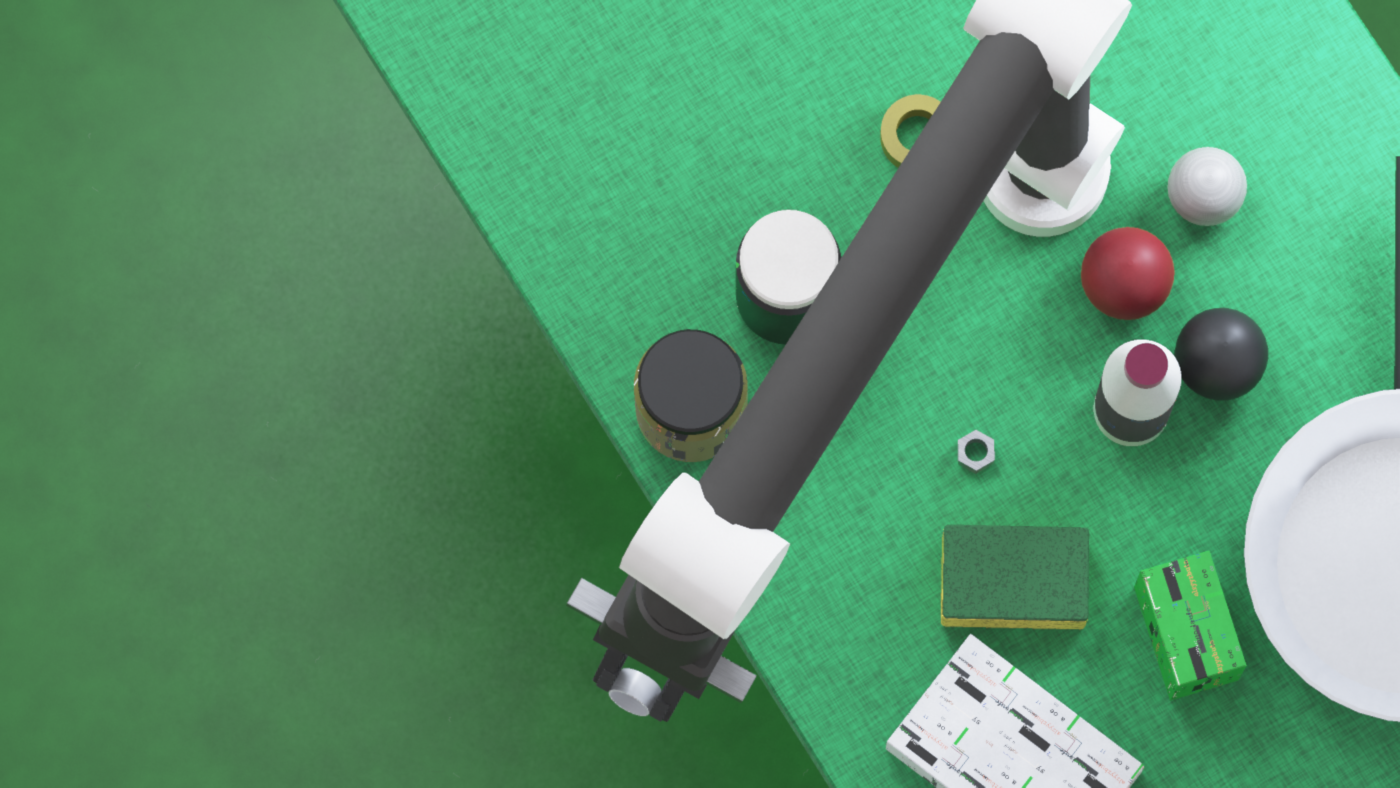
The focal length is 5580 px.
* **the box located at x=1003, y=732 to the point at x=698, y=658 straight line (m):** 0.42
* **camera range to the ball located at x=1207, y=186 (m):** 3.98
* **the jar located at x=689, y=394 z distance from camera (m):** 3.91
